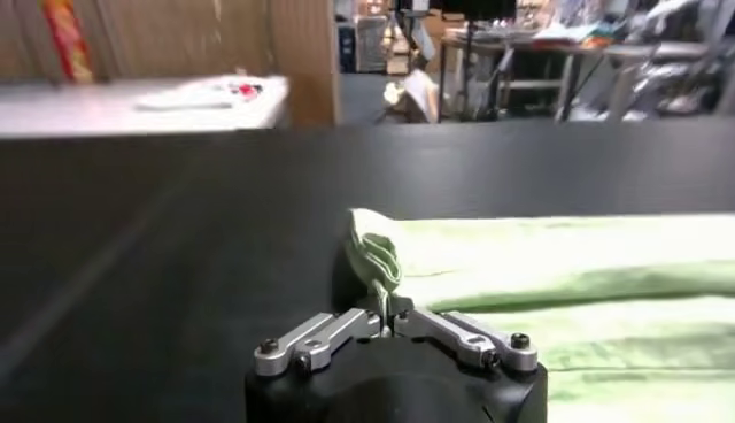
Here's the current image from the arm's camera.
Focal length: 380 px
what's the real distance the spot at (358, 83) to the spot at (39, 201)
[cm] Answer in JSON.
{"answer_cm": 523.5}
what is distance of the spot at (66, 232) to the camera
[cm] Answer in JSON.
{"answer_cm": 32.0}
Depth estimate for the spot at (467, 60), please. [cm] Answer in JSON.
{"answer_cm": 215.9}
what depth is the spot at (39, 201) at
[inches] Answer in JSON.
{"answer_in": 14.8}
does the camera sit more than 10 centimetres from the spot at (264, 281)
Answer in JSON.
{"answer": true}
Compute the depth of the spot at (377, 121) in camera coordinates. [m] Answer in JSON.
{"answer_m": 3.564}
